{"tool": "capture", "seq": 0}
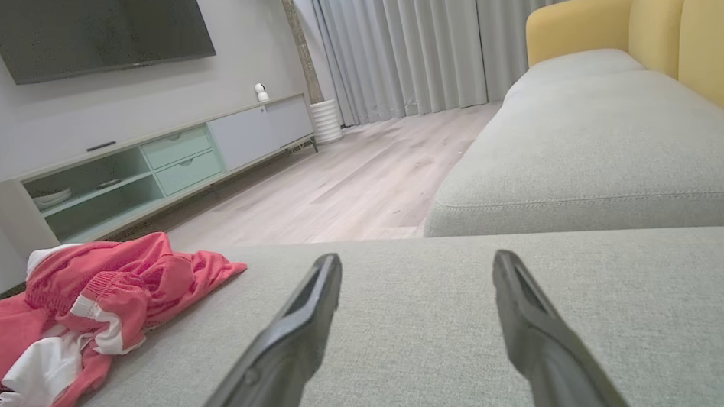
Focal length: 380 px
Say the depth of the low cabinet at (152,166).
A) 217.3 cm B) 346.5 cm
A
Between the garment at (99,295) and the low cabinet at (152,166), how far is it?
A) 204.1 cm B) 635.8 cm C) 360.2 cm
A
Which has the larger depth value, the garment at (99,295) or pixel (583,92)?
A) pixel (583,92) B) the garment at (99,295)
A
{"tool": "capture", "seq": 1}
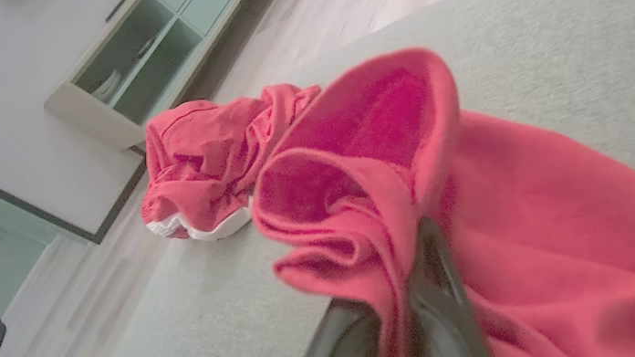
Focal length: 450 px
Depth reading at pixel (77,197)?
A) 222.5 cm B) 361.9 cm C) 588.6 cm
A
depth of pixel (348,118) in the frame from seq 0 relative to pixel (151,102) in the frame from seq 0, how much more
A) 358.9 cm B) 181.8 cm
B
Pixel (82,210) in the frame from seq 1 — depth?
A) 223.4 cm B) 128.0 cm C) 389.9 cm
A
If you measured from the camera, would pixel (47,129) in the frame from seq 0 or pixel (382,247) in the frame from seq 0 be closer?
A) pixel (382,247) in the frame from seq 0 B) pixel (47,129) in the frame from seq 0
A
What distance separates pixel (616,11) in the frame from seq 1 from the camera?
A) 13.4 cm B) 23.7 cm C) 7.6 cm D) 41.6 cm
B
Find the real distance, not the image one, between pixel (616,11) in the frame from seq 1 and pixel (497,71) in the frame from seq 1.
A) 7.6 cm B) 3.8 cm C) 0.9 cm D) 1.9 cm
A
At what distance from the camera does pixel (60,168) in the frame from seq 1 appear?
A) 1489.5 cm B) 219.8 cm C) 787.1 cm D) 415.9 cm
B
